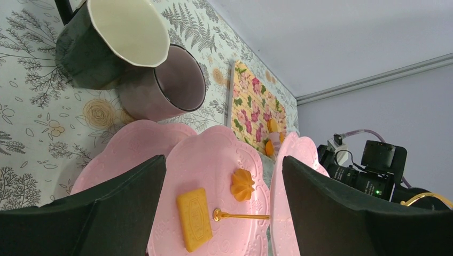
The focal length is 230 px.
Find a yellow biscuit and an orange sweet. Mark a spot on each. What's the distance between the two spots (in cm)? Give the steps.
Yellow biscuit: pixel (192, 201), depth ~ 22.8 cm
Orange sweet: pixel (241, 189), depth ~ 29.0 cm
Offset in the image plane ~ 5.2 cm
Depth offset = 29.0 - 22.8 = 6.2 cm
Total distance = sqrt(offset in the image plane**2 + depth offset**2) = sqrt(5.2**2 + 6.2**2) = 8.1 cm
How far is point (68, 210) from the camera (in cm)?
6.0
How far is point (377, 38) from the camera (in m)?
0.673
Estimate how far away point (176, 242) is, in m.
0.209
